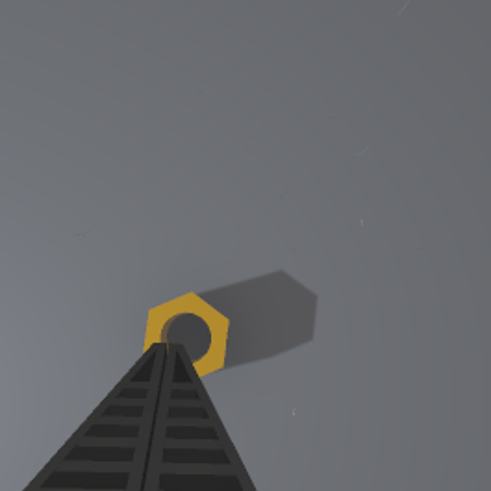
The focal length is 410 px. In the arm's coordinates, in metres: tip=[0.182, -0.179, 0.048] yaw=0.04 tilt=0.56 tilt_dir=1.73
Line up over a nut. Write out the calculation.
Nut: pixel (197, 306)
Where the gripper would land: (196, 345)
Offset right in the picture: about 0.002 m
Offset up in the picture: about 0.020 m
Picture right, in the arm's axes = (cos(yaw), sin(yaw)) = (cos(0.04), sin(0.04)) = (0.999, 0.040)
Picture up, in the arm's axes = (-sin(yaw), cos(yaw)) = (-0.040, 0.999)
Move = offset right * picture right + offset up * picture up = 0.002 * (0.999, 0.040) + 0.020 * (-0.040, 0.999) = (0.001, 0.020) m
Goal = tip + move = (0.182, -0.179) + (0.001, 0.020) = (0.183, -0.159) m
Distance to move = sqrt(0.001^2 + 0.020^2) = 0.02002 m
Lined up already (within 0.02 m)? 0.02002 >= 0.02, so no
